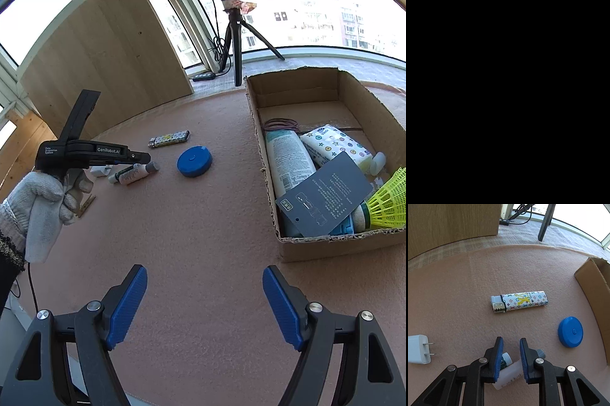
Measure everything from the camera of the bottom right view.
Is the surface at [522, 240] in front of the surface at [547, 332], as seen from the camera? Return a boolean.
False

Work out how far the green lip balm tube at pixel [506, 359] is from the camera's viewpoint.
0.104m

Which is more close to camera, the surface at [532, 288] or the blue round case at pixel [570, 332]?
The blue round case at pixel [570, 332]

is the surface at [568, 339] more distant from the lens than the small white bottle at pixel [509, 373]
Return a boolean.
True

